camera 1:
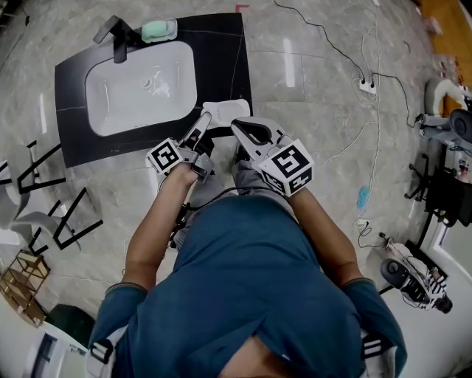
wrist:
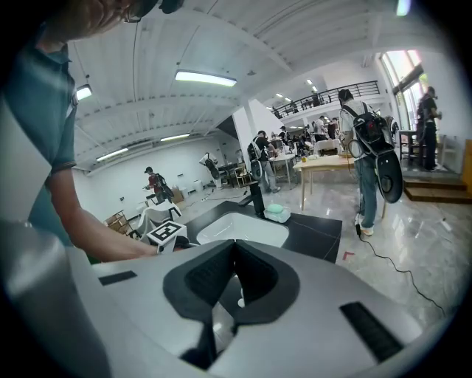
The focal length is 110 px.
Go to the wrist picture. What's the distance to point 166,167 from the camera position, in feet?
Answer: 14.4ft
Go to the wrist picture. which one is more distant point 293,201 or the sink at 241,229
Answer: point 293,201
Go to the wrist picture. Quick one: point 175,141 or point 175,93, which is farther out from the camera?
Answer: point 175,141
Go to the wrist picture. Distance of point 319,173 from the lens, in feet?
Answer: 7.6ft
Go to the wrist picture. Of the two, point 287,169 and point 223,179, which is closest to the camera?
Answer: point 287,169
